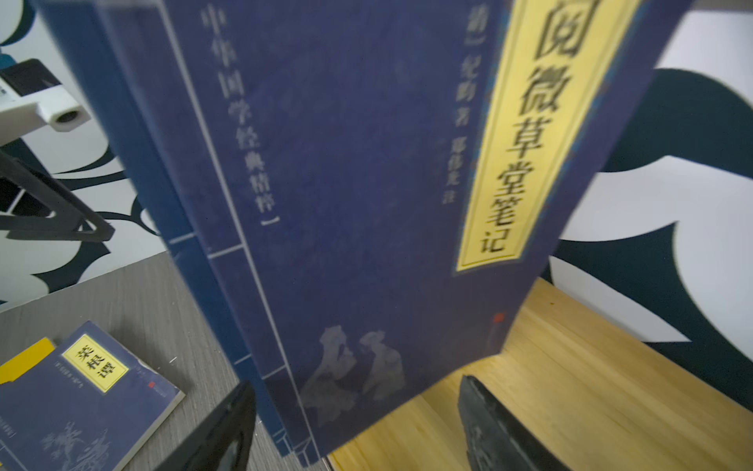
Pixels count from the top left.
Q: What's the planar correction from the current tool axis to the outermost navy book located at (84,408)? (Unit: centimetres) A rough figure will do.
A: 33 centimetres left, 22 centimetres down
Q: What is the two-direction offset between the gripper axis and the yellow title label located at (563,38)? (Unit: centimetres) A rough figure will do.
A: 6 centimetres right, 10 centimetres up
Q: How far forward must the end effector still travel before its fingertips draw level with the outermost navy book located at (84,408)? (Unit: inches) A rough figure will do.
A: Roughly 5 inches
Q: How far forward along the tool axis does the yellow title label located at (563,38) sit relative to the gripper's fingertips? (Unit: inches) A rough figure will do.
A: Roughly 1 inch
